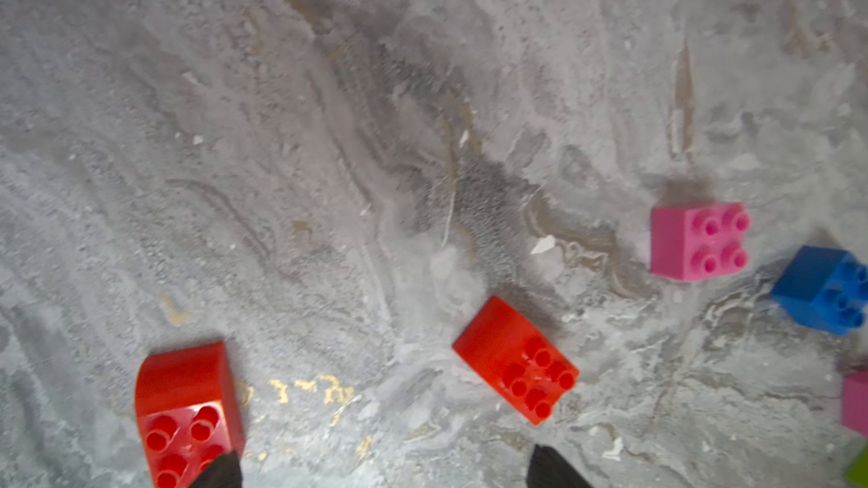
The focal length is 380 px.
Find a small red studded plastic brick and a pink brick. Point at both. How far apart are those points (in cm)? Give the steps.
Small red studded plastic brick: pixel (502, 346), depth ≈ 16.5 cm
Pink brick: pixel (696, 236), depth ≈ 17.1 cm
Gap in the image plane ≈ 10.1 cm
Depth gap = 17.1 - 16.5 = 0.6 cm
Straight-line distance = √(gap in the image plane² + depth gap²) = √(10.1² + 0.6²) = 10.1 cm
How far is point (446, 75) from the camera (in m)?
0.161
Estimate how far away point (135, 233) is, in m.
0.149
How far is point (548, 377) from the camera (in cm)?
16.7
